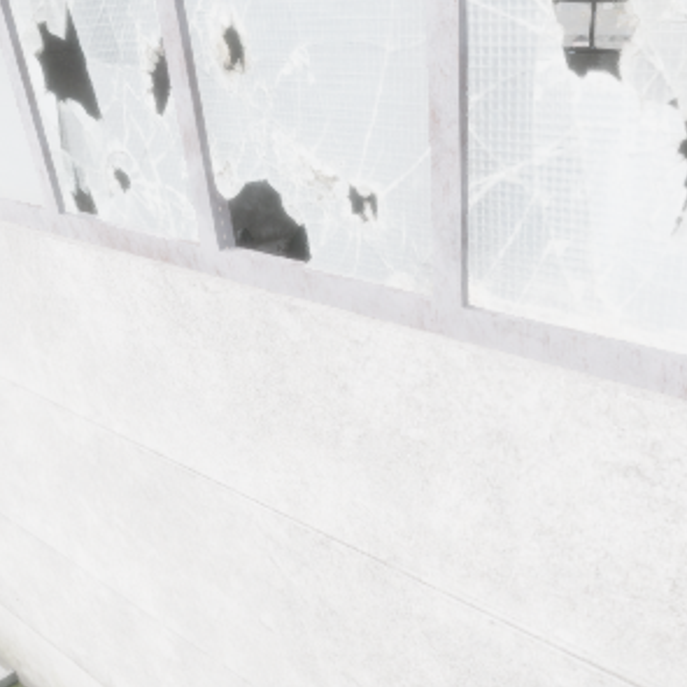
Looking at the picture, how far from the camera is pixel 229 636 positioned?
393 cm

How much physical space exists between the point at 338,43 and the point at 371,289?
1753cm

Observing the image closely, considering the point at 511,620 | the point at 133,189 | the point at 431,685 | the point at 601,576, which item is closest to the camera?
the point at 601,576

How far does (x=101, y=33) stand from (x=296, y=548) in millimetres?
13671

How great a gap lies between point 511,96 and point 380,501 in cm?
1896

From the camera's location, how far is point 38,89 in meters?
3.52

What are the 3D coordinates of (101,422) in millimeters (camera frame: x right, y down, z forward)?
(-1209, 436, 4025)

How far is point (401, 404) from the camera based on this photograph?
2401 mm

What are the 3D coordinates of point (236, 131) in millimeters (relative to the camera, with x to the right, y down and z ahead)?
(-2095, -4293, 17102)

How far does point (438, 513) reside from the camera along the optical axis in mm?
2442

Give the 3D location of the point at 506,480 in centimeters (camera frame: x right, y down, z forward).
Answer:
(50, 42, 218)

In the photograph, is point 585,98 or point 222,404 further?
point 585,98

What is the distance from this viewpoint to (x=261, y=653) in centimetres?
373

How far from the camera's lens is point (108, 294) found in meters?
3.49

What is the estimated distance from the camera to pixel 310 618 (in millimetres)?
3271

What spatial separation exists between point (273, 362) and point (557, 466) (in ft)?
3.89

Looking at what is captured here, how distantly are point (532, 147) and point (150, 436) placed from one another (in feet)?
59.0

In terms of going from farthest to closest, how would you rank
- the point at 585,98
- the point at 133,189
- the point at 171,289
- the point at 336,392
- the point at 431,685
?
the point at 585,98 > the point at 133,189 > the point at 171,289 > the point at 431,685 > the point at 336,392

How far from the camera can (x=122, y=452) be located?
13.1ft

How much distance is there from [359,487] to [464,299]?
89cm

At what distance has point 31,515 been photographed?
537cm

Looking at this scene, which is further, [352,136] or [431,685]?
[352,136]

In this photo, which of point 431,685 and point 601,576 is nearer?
point 601,576
